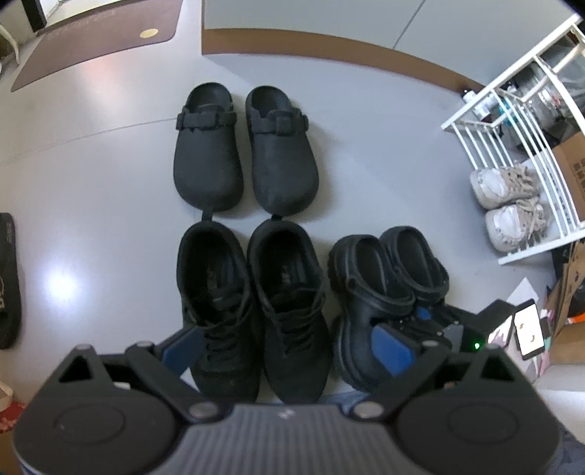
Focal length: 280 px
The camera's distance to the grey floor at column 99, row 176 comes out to 0.431 metres.
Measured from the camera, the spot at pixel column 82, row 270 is 0.377 metres away.
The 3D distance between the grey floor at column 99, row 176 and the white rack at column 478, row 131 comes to 0.996 metres.
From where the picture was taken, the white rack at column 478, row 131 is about 0.686 metres away.
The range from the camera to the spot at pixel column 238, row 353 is 0.333 metres.
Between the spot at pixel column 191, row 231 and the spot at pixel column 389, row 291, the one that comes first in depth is the spot at pixel column 191, row 231.
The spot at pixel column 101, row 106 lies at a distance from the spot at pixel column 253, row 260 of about 0.516 metres.
